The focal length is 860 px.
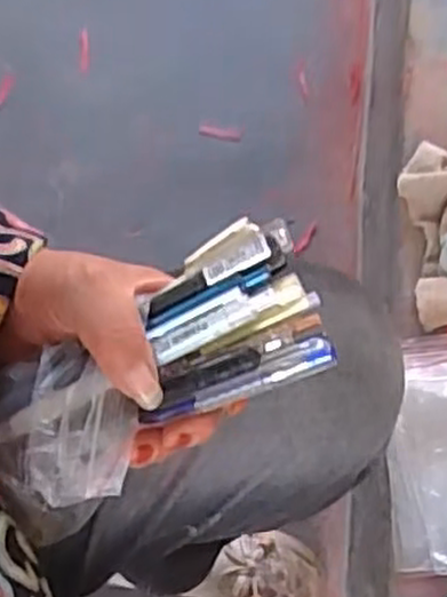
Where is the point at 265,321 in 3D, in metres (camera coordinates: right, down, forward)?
(0.017, 0.010, 0.348)

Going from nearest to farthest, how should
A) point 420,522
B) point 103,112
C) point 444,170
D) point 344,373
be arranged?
1. point 344,373
2. point 420,522
3. point 444,170
4. point 103,112

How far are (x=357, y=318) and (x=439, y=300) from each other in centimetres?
34.2

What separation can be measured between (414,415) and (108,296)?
0.41m

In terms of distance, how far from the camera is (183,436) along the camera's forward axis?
347mm

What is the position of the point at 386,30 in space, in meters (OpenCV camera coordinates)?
(0.179, -0.290, 0.989)

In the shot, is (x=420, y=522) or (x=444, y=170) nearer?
(x=420, y=522)

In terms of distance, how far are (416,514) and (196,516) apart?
28.6 centimetres

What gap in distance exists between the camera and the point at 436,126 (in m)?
0.84

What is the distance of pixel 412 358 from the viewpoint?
0.70 meters

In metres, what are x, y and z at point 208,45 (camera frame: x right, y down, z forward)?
(-0.019, -0.315, 1.131)

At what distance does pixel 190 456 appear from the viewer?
0.42 meters

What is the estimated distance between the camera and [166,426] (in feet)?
1.15

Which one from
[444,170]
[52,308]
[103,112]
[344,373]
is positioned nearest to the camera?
[52,308]

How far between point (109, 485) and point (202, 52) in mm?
893

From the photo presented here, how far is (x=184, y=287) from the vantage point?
1.167 feet

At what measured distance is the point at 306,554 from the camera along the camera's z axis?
804 millimetres

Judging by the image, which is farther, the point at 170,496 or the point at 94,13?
the point at 94,13

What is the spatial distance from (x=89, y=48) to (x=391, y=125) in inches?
16.51

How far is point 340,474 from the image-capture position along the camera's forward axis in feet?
1.45

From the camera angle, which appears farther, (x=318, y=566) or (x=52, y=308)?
(x=318, y=566)

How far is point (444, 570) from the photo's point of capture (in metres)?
0.65

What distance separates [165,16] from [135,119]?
15.1 centimetres
